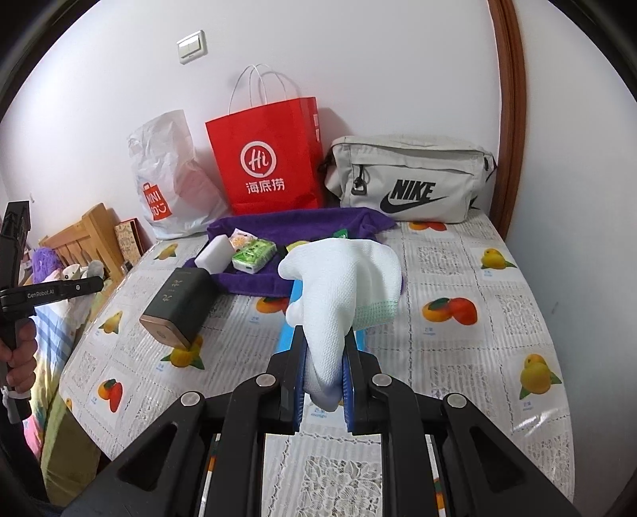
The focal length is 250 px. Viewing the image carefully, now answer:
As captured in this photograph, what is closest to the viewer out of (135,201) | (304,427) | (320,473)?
(320,473)

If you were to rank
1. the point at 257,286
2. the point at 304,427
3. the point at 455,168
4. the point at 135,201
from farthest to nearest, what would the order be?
1. the point at 135,201
2. the point at 455,168
3. the point at 257,286
4. the point at 304,427

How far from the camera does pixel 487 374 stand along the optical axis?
9.08 inches

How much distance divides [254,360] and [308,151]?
0.40 m

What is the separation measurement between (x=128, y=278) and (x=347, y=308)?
2.097ft

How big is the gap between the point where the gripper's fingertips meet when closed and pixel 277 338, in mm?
212

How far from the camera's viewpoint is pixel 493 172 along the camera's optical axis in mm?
514

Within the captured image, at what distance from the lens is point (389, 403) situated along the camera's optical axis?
0.212 feet

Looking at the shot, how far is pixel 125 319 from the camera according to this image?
37.5cm

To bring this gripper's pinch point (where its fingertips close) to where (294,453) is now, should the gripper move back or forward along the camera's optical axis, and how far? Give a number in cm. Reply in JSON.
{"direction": "forward", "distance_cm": 7.3}

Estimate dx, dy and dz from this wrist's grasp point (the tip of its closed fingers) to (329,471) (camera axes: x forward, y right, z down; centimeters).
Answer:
(5.5, 0.4, 16.3)

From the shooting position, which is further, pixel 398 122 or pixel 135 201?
pixel 135 201

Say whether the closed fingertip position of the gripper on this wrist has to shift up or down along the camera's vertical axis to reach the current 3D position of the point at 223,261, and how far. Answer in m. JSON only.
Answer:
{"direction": "up", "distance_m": 0.054}

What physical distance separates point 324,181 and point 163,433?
57.7cm

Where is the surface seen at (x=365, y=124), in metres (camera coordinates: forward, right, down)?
(0.513, 0.102, -0.354)

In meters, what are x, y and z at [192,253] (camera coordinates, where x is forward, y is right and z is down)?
(0.519, -0.309, -0.040)

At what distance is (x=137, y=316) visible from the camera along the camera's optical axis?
0.38m

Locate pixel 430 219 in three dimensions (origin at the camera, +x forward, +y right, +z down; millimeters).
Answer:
(485, 230, -110)

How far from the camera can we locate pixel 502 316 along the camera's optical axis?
0.941 ft

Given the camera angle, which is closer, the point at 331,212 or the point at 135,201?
the point at 331,212

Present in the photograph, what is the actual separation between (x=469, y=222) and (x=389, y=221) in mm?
204

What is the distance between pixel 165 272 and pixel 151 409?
0.33m

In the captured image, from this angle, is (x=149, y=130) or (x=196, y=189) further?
(x=196, y=189)

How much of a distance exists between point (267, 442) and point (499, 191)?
29.55 inches

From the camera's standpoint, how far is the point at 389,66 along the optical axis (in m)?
0.41

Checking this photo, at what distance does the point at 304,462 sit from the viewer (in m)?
0.19

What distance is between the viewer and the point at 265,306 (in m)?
0.37
